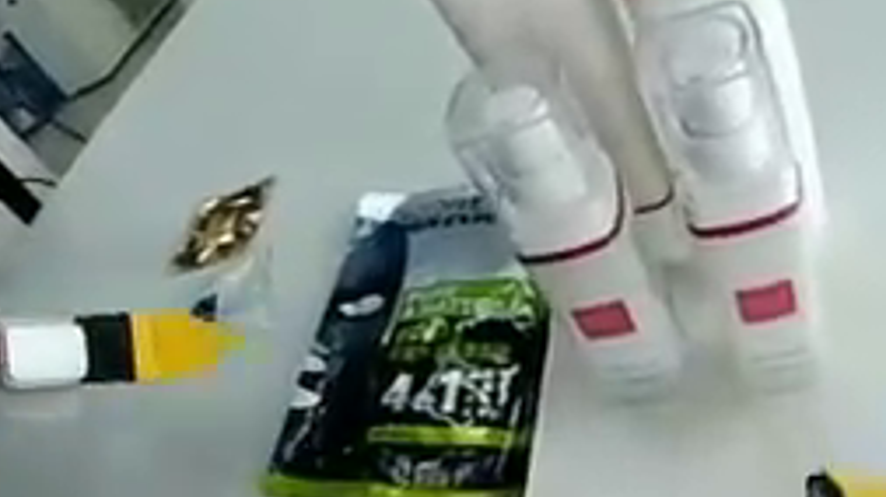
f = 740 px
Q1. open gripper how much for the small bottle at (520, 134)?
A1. 2.9 centimetres or so.

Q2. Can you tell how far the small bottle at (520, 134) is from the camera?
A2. Somewhere near 15.8 centimetres.

